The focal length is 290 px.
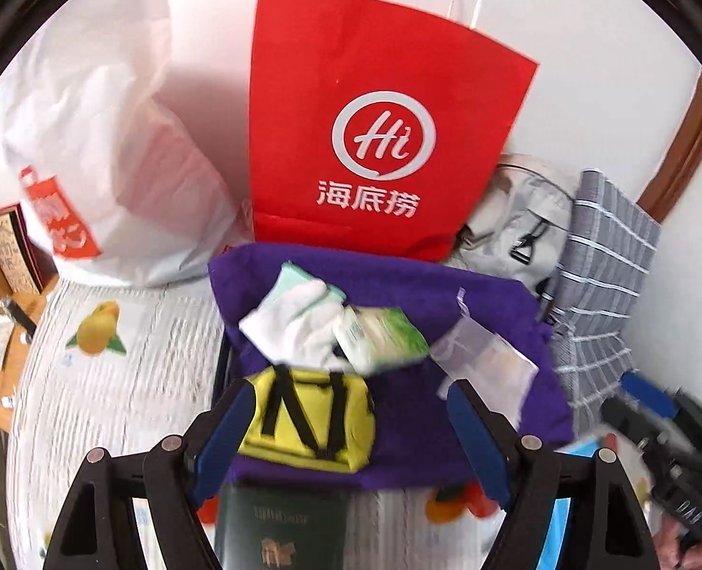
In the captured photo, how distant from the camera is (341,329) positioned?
0.233 meters

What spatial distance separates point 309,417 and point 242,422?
118mm

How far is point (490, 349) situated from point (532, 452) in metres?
0.243

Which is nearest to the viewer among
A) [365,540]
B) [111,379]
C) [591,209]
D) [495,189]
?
[365,540]

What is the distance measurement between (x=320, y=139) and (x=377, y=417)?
23.6 cm

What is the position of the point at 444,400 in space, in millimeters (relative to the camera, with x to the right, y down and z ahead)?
(87, 106, 247)

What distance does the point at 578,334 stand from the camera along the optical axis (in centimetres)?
31.0

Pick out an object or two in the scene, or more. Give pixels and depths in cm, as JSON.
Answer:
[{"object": "yellow pouch", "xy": [308, 422], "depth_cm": 19.4}, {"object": "green tissue pack", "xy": [385, 341], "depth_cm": 23.1}, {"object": "limp white plastic bag", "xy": [118, 164], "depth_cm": 13.6}, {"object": "quilted bed cover", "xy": [118, 403], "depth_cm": 18.4}, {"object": "white glove", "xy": [294, 327], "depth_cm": 23.5}, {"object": "stiff red paper bag", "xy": [376, 131], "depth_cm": 21.5}]

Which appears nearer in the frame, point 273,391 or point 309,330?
point 273,391

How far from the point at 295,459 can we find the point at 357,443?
0.150 feet

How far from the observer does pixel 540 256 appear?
0.311 metres

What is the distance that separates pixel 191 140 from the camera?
0.212 meters

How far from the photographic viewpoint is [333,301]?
258mm

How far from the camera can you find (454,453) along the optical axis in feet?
0.714

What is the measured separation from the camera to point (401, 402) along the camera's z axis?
0.241m

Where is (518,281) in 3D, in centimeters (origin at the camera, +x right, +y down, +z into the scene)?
(21.1, -0.8, 32.7)

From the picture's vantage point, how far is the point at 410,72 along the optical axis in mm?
175

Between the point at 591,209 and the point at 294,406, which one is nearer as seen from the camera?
the point at 294,406
